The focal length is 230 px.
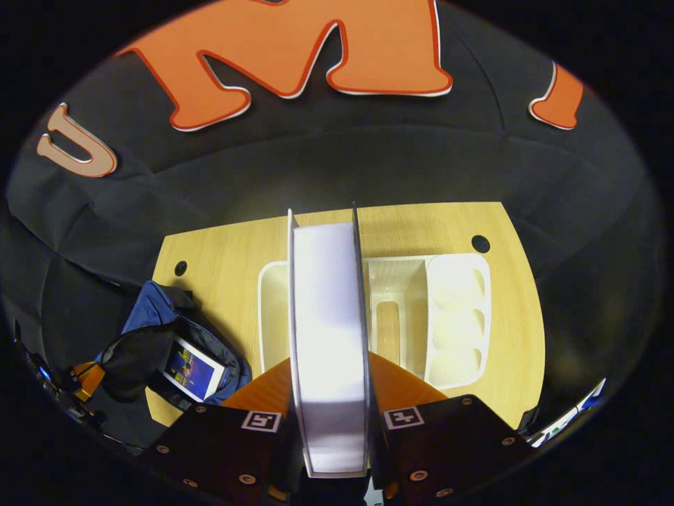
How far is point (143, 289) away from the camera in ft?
1.33

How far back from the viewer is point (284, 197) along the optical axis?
474mm

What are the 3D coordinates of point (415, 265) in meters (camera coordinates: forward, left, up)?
(0.304, -0.111, -0.019)

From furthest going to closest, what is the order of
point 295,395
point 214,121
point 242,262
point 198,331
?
point 242,262, point 198,331, point 214,121, point 295,395

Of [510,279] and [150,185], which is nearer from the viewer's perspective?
[150,185]

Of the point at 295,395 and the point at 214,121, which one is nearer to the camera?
the point at 295,395

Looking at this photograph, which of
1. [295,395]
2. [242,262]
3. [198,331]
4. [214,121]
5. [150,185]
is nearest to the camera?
[295,395]

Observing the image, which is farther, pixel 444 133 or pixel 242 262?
pixel 242 262

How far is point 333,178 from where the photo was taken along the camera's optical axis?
0.40 m

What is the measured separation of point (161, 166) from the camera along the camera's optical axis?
0.28m

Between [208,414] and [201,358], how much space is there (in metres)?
0.46

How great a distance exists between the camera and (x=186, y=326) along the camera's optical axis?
1.353 feet

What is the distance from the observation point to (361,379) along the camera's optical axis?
10.2 cm

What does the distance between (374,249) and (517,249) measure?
1.262 ft

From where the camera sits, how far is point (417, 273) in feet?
1.06

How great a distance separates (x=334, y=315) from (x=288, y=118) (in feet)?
0.89

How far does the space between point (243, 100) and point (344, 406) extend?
0.33m

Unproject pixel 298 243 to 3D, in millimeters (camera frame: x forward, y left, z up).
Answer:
(133, 23, 6)

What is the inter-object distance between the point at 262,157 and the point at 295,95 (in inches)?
5.70

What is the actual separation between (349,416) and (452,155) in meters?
0.40

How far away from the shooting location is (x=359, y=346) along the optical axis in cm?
11.1

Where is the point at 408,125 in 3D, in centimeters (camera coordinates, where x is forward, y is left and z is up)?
(24.9, -10.0, 19.6)

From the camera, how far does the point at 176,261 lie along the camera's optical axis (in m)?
0.57
